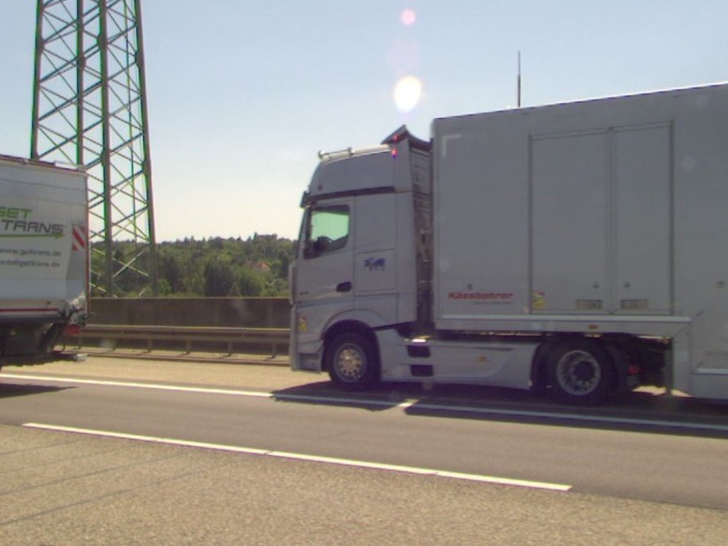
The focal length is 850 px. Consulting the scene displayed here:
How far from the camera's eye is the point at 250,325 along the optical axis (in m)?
21.0

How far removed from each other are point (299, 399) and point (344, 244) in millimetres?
2702

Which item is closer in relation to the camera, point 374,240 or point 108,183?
point 374,240

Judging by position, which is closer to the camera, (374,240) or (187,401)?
(187,401)

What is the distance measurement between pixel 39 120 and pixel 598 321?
2141 inches

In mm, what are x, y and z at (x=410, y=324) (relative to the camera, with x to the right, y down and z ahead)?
(716, 757, 12993)

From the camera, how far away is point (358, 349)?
44.1 ft

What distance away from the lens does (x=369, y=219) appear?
13437 millimetres

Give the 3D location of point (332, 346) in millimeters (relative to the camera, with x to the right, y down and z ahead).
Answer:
(-495, 1143, 13726)

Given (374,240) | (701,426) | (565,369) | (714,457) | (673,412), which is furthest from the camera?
(374,240)

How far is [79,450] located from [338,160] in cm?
688

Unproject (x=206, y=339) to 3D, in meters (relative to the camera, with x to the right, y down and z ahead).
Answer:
(-3.71, 1.52, 20.18)

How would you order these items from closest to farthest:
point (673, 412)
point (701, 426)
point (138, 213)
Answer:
point (701, 426) → point (673, 412) → point (138, 213)

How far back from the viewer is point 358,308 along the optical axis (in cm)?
1343

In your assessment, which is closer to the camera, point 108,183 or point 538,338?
point 538,338

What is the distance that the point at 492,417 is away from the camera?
35.1 ft

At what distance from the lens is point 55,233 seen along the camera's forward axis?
1430 centimetres

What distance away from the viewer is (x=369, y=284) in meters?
13.3

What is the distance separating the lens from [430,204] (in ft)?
41.8

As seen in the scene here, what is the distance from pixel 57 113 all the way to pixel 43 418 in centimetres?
5428

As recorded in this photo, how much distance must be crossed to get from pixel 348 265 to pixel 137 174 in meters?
52.1

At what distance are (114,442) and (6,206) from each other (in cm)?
603

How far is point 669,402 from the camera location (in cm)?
1217
